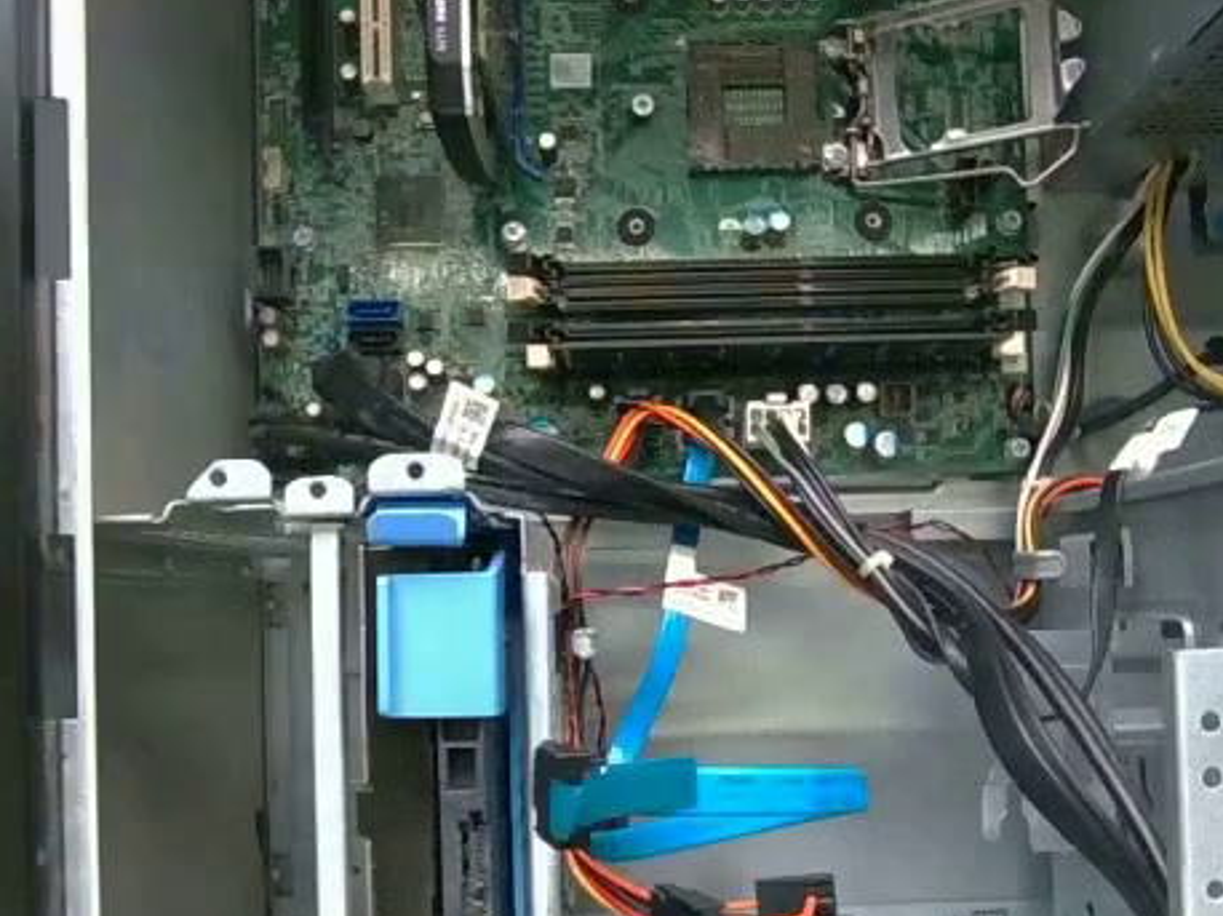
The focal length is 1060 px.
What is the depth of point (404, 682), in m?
0.192
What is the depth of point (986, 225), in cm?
33.5
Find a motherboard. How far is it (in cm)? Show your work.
Pixel: (559, 185)
Edge pixels: (257, 204), (1029, 204)
Apparent size = 1029 - 257 = 772 px
Actual size ~ 24.5 cm
Depth = focal length * actual size / apparent size = 1060 * 24.5 / 772 = 33.6 cm
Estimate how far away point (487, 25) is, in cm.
27.5
